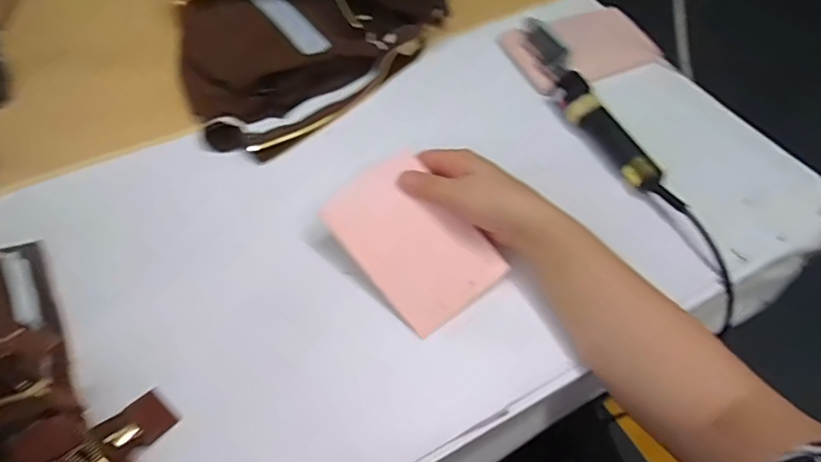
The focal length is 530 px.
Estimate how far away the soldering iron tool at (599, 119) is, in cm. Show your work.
Opposite edges: (530, 18), (681, 213)
Real span across the view ~ 27.3 cm
Apparent span = sqrt((681 - 530)**2 + (213 - 18)**2) = 247 px
Distance from the camera = focal length * real span / apparent span = 530 * 27.3 / 247 = 58.6 cm
